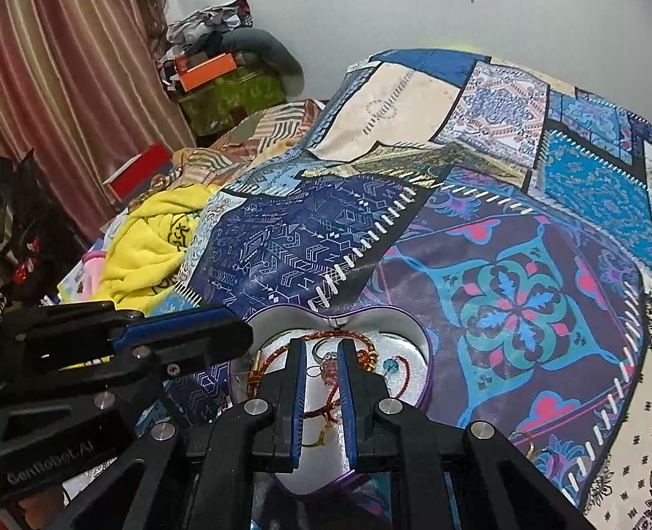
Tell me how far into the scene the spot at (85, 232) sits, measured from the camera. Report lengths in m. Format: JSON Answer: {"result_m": 1.266}
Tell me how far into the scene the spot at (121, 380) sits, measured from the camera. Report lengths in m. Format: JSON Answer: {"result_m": 0.074}
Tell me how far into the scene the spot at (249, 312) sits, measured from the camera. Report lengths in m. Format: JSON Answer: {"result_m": 0.193}
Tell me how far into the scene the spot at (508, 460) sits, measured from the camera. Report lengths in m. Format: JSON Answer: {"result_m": 0.052}
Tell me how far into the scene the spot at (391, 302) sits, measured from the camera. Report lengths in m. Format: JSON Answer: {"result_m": 0.176}
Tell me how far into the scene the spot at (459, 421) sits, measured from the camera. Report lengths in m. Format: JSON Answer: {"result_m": 0.129}
